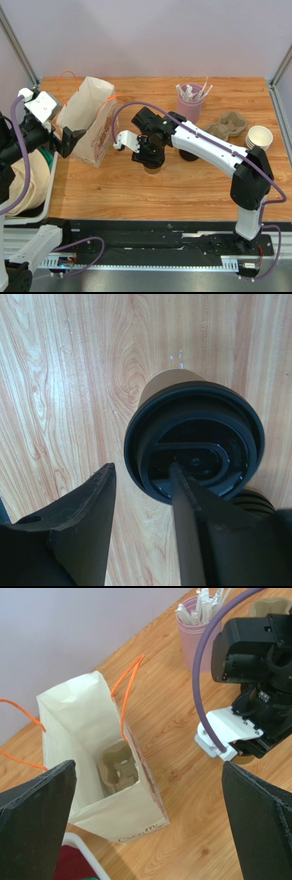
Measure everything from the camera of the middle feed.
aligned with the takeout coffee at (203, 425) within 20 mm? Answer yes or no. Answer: no
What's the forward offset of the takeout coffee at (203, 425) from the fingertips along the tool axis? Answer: 14 mm
